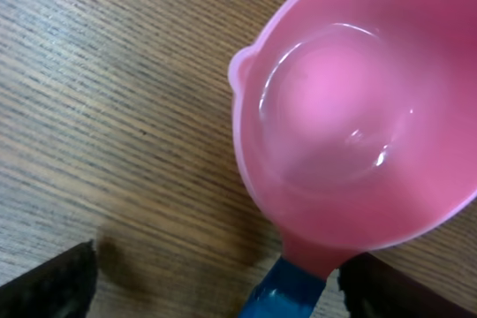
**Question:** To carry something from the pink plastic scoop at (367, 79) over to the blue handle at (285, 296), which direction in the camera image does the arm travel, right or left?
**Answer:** left

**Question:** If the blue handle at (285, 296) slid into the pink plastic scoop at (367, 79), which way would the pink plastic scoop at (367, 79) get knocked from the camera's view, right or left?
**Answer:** right

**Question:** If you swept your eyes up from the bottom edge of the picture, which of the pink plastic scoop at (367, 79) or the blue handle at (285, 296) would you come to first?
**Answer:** the blue handle

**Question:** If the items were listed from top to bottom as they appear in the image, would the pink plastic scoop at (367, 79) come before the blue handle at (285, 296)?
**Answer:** yes

